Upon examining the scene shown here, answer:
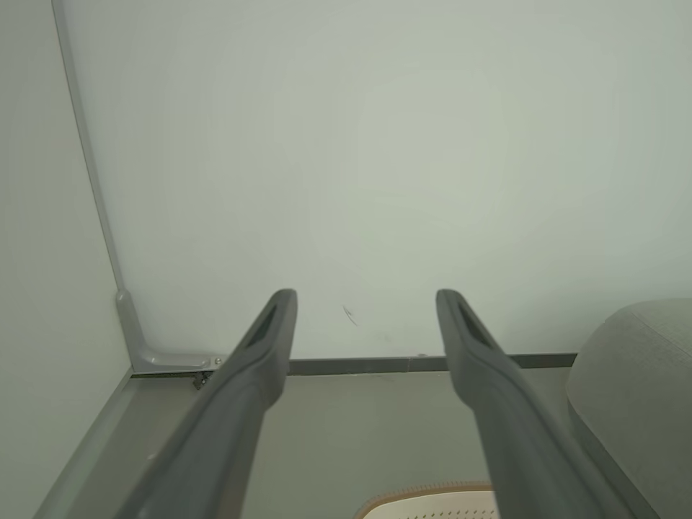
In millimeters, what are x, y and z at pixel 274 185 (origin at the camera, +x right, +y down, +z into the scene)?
(-151, -157, 767)

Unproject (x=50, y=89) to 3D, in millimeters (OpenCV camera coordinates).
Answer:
(-522, -302, 644)

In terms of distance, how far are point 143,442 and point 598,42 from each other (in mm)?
1241

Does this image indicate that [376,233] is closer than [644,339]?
No

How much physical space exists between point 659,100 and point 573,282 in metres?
0.449

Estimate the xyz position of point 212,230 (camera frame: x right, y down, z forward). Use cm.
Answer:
(-29.3, -6.4, 79.9)

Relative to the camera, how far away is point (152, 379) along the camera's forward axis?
90.6 cm

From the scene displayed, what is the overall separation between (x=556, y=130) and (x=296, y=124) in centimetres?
54.9

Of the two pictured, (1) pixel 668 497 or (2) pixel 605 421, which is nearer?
(1) pixel 668 497

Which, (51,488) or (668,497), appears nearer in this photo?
(668,497)

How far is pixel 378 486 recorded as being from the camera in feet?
2.123

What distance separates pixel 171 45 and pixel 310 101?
10.57 inches

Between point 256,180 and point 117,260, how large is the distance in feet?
1.209

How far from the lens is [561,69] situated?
67.5 centimetres

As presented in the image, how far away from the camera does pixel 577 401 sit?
2.184 ft

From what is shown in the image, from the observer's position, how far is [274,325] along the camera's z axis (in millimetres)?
89

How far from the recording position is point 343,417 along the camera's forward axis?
2.645ft

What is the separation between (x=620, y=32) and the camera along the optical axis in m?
0.645

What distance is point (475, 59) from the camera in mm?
673

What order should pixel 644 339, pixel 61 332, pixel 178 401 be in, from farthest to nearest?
pixel 178 401
pixel 61 332
pixel 644 339

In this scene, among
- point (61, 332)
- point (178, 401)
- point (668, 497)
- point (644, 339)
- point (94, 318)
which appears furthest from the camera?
point (178, 401)

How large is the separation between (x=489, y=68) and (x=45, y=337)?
3.075 feet

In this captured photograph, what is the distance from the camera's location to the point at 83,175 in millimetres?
727
